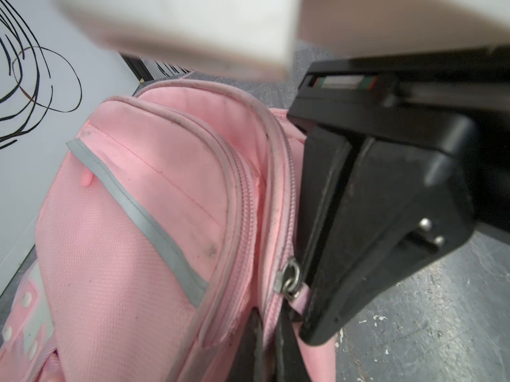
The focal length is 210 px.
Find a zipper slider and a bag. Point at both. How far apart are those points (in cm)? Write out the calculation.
Zipper slider: at (288, 283), depth ≈ 8.3 cm
Bag: at (165, 231), depth ≈ 11.0 cm
Offset in the image plane ≈ 6.2 cm
Depth offset = 11.0 − 8.3 = 2.7 cm
Straight-line distance = √(offset in the image plane² + depth offset²) = √(6.2² + 2.7²) = 6.8 cm
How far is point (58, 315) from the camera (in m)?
0.149
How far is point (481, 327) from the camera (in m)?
0.196
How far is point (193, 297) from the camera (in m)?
0.092
